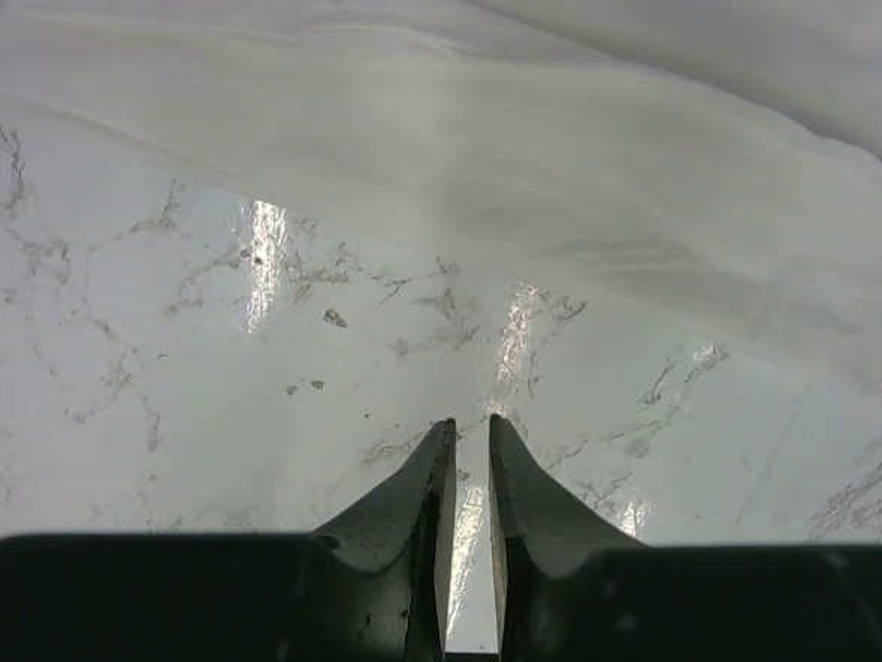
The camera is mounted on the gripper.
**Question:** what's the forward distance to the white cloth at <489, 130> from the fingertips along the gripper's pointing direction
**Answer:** 127 mm ahead.

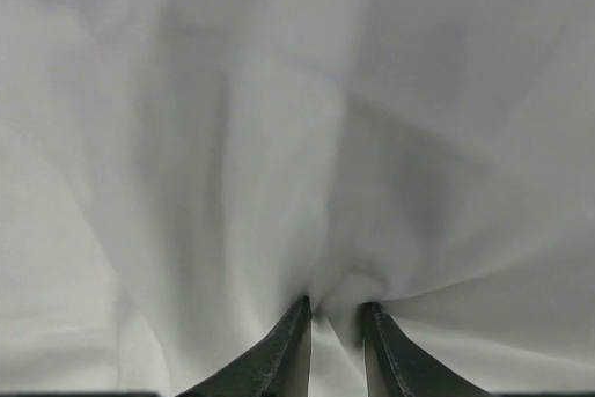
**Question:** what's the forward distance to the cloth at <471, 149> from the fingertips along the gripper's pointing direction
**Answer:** 15 mm ahead.

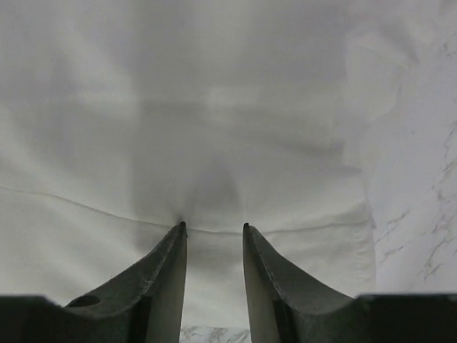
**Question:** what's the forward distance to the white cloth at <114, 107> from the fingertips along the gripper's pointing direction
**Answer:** 33 mm ahead.

